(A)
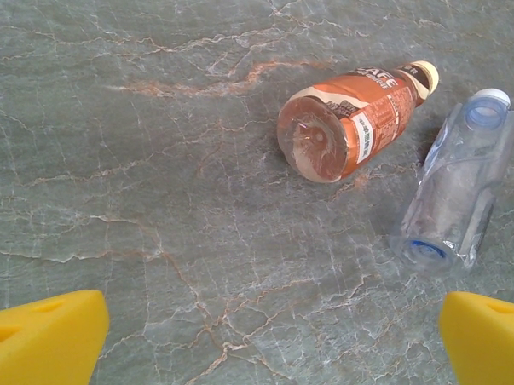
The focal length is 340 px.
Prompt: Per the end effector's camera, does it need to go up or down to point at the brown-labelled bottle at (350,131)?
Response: Up.

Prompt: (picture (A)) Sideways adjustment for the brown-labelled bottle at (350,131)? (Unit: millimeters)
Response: Right by 42 millimetres.

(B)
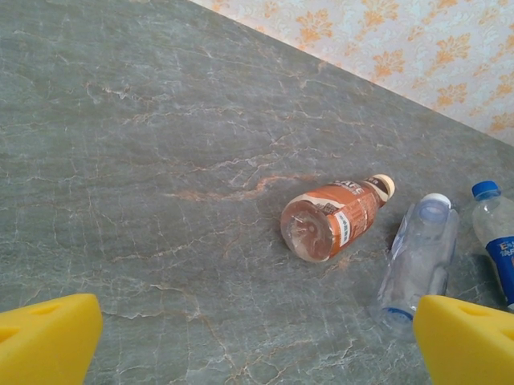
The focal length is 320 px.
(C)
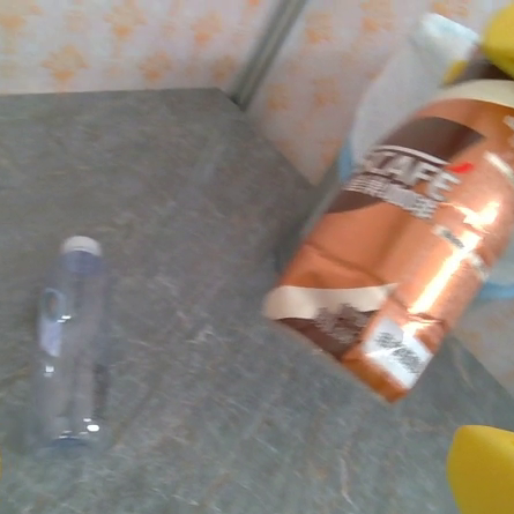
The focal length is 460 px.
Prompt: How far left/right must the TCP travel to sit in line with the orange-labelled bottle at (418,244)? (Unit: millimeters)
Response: Right by 61 millimetres.

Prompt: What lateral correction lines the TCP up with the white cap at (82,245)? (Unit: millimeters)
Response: Left by 120 millimetres.

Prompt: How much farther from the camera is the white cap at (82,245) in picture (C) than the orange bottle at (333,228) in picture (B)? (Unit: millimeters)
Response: 140 millimetres.

